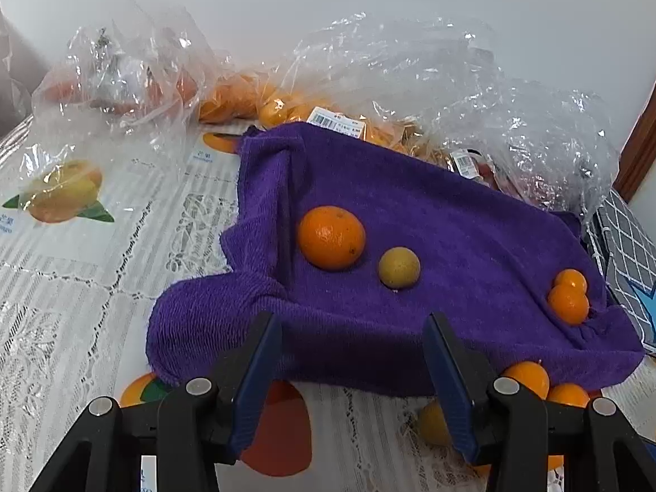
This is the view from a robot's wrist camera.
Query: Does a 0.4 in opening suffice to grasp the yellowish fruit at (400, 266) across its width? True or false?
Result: False.
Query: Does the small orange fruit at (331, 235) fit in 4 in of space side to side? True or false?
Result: True.
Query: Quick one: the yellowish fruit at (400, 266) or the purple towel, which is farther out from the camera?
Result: From the camera's viewpoint, the farther of the purple towel and the yellowish fruit at (400, 266) is the purple towel.
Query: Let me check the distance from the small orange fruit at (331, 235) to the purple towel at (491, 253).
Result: The direct distance between the small orange fruit at (331, 235) and the purple towel at (491, 253) works out to 6.9 in.
